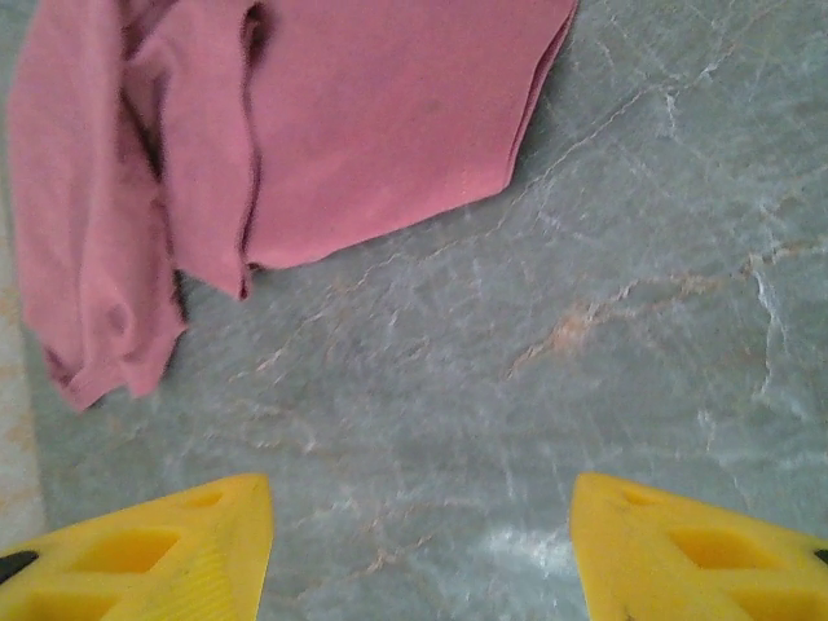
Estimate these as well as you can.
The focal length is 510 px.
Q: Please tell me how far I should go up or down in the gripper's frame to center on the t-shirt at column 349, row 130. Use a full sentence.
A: In the gripper's frame, the vertical correction needed to align with the t-shirt at column 349, row 130 is 46 mm up.
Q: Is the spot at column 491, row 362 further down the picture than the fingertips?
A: No.
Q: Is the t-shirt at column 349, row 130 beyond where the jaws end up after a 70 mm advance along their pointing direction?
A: Yes
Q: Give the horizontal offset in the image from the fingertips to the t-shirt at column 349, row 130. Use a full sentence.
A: The side offset from the fingertips to the t-shirt at column 349, row 130 works out to 30 mm left.
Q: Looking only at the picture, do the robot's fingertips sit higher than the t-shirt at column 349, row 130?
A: No.
